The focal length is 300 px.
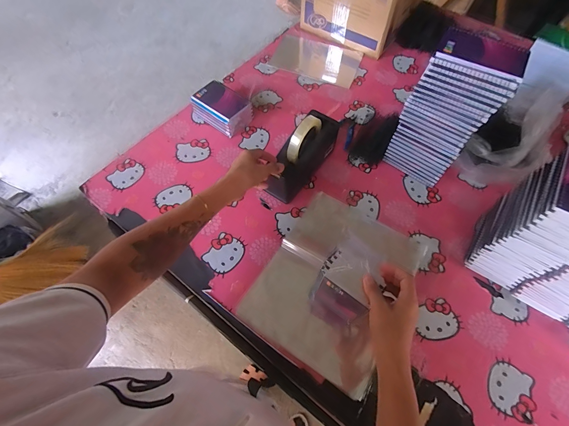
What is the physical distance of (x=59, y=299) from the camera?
288mm

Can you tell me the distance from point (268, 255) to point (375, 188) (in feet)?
0.957

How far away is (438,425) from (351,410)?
0.137m

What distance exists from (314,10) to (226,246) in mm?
804

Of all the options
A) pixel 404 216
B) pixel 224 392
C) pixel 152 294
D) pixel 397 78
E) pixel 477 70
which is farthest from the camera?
pixel 152 294

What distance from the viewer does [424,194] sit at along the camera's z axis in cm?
69.5

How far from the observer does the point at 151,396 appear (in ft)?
0.781

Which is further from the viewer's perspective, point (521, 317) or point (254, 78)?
point (254, 78)

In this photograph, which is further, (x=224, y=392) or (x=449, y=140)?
(x=449, y=140)

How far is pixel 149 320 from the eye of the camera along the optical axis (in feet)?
4.635

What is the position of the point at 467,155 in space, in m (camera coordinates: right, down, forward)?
(0.415, -0.130, 0.688)

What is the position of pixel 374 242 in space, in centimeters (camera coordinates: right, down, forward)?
(18.9, 6.2, 64.0)

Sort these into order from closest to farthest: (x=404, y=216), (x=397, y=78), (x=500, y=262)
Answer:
1. (x=500, y=262)
2. (x=404, y=216)
3. (x=397, y=78)

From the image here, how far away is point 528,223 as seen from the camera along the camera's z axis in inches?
17.30

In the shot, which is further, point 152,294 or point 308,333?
point 152,294

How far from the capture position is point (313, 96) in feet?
2.798

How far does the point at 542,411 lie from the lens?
19.41 inches

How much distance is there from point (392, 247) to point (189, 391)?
1.603ft

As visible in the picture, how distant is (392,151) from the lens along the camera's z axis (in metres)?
0.701

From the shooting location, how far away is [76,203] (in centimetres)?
171.8

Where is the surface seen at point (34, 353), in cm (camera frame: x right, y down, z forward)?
(-19.4, 10.9, 23.5)

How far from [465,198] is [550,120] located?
8.97 inches

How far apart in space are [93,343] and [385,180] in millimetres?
627
